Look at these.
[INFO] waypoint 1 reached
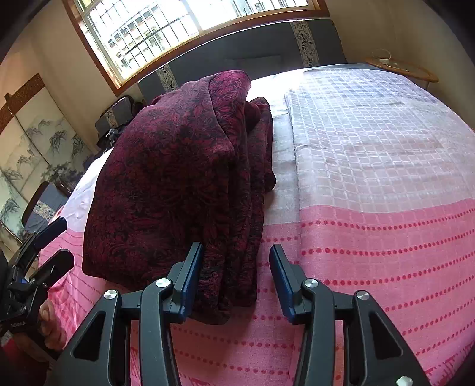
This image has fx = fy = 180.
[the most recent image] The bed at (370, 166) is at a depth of 0.15 metres.
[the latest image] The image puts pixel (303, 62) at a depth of 0.89 metres.
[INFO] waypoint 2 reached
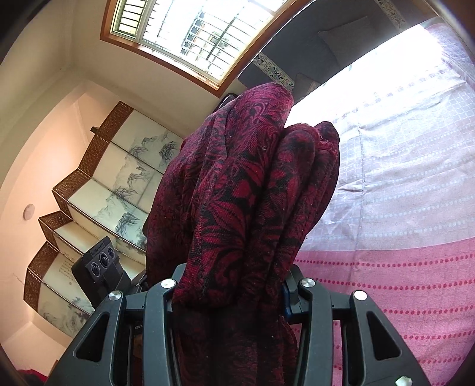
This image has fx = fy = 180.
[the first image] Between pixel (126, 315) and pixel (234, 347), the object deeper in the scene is pixel (234, 347).
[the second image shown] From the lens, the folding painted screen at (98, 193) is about 1.66 metres away.
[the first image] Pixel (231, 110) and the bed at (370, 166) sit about 0.15 metres from each other.
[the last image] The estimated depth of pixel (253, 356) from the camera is 0.08 metres.
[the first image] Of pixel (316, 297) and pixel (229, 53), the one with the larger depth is pixel (229, 53).
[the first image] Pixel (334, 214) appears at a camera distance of 0.13 metres.
